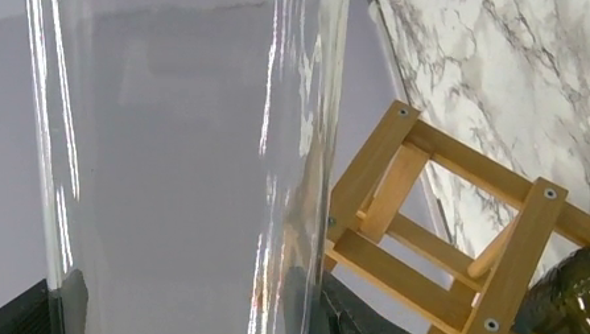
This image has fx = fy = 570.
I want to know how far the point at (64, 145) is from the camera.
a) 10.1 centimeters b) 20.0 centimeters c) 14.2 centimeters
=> a)
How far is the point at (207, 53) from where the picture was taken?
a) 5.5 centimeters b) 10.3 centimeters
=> b)
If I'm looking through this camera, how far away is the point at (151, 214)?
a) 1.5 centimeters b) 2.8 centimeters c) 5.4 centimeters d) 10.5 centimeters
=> d)
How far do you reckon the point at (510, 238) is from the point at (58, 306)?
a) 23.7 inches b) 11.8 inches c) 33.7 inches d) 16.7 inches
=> b)
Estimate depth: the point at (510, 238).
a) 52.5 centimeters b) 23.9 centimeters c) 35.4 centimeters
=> c)
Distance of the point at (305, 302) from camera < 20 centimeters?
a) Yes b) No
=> a)
